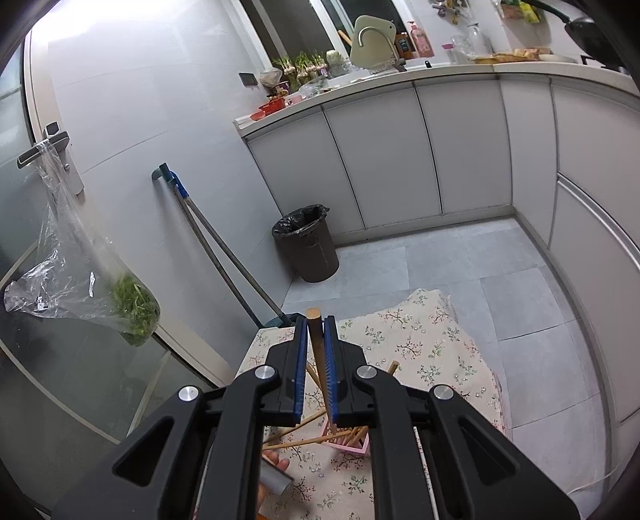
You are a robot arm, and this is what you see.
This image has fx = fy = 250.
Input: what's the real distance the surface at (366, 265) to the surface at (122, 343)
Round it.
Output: 103cm
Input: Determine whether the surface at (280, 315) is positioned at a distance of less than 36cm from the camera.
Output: nope
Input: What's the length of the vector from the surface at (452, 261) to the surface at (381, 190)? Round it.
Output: 46cm
